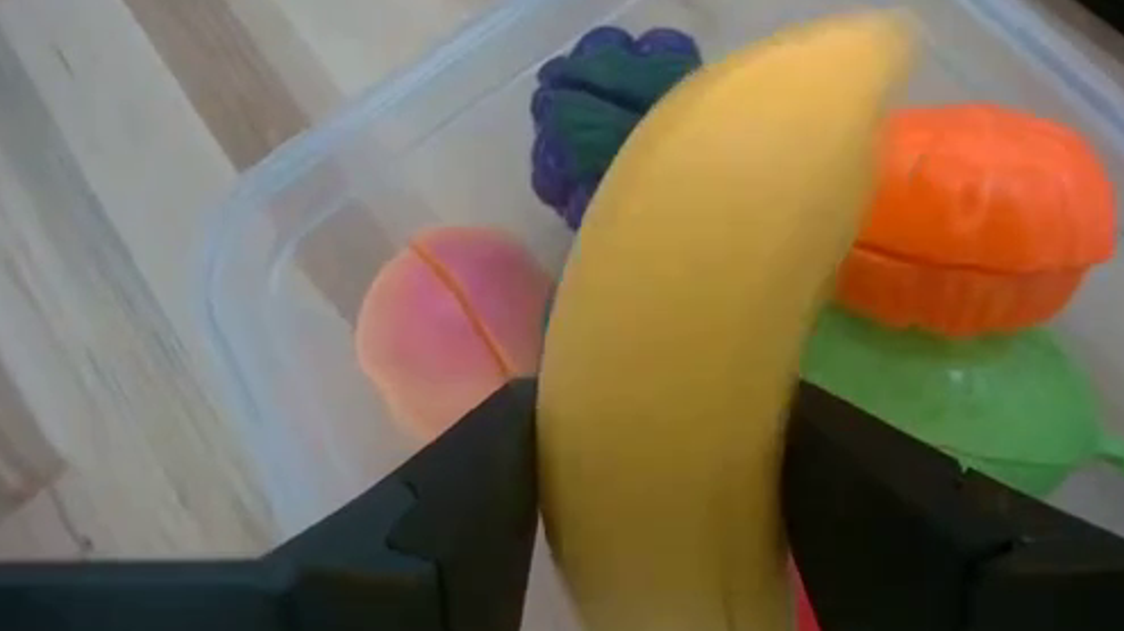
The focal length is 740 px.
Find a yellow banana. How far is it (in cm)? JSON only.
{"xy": [700, 296], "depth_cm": 8.1}
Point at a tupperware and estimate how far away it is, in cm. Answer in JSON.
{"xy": [287, 225], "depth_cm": 23.3}
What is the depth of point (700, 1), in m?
0.23
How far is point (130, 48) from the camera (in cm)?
26.6
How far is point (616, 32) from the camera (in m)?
0.16
